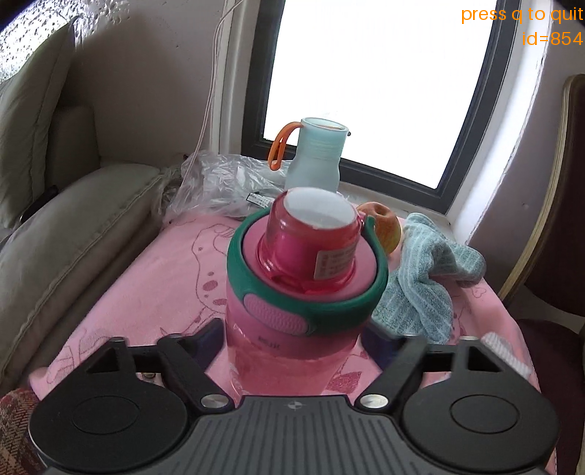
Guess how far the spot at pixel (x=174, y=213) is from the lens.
Roughly 14.3 in from the viewpoint.
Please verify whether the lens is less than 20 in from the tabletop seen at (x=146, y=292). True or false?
True
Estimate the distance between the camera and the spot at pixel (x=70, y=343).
It's 7.8 in away.
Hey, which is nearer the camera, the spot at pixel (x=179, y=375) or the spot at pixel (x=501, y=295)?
Pretty sure it's the spot at pixel (x=179, y=375).
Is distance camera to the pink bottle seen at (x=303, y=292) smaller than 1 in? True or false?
False
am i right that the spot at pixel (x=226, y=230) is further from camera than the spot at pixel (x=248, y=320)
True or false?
True
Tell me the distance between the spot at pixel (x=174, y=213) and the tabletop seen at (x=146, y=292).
Straight line: 5.5 in.
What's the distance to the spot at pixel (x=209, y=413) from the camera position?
Roughly 2.2 in from the viewpoint.
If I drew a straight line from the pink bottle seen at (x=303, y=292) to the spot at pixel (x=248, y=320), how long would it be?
roughly 0.9 in
